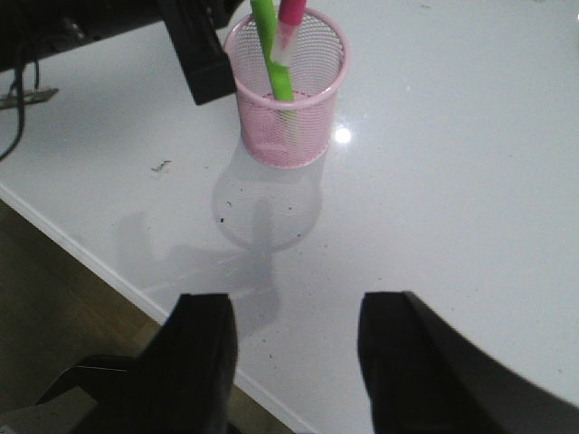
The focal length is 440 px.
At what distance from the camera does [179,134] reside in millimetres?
405

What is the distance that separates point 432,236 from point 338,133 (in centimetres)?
12.3

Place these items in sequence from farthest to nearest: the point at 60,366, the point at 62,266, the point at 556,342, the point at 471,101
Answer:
the point at 62,266 → the point at 60,366 → the point at 471,101 → the point at 556,342

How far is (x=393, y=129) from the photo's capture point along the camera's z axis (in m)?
0.407

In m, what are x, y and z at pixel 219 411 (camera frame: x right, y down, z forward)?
(-0.013, 0.041, 0.089)

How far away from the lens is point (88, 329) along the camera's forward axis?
1089 millimetres

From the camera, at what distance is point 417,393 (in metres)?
0.080

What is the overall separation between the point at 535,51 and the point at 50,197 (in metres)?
0.472

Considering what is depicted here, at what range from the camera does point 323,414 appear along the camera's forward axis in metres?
0.315

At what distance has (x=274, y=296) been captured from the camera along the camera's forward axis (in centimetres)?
34.8

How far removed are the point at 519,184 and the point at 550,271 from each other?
77 mm

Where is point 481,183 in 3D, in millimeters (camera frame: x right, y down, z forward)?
(168, -20, 386)

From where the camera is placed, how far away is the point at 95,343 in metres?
1.077

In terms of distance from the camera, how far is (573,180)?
0.387 meters

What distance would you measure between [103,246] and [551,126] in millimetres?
405

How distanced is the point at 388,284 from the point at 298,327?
0.079m

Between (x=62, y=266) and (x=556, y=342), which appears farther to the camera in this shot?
(x=62, y=266)

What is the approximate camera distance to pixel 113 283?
0.353 m

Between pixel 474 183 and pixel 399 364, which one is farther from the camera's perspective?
pixel 474 183

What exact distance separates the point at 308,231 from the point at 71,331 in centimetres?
94.3

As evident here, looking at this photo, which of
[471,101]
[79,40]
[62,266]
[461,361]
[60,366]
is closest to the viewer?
[461,361]

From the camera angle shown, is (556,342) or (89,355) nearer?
(556,342)

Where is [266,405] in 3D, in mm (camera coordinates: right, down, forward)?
(-14, 141, 317)
